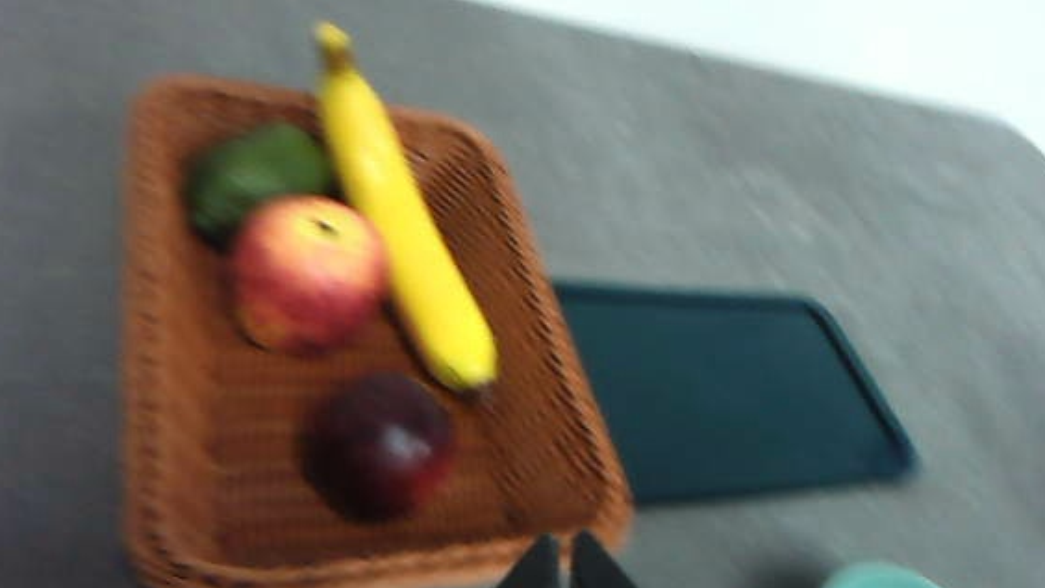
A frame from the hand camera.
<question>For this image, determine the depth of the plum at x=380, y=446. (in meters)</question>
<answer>0.337</answer>
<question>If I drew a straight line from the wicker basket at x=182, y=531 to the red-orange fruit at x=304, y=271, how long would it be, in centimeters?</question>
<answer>12.3</answer>
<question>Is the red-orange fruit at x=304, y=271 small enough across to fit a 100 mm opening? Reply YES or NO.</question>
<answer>YES</answer>
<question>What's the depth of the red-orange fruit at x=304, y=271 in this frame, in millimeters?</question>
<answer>367</answer>
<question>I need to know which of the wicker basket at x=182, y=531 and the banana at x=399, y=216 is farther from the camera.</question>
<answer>banana</answer>
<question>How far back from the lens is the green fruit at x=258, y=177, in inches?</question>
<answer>16.1</answer>
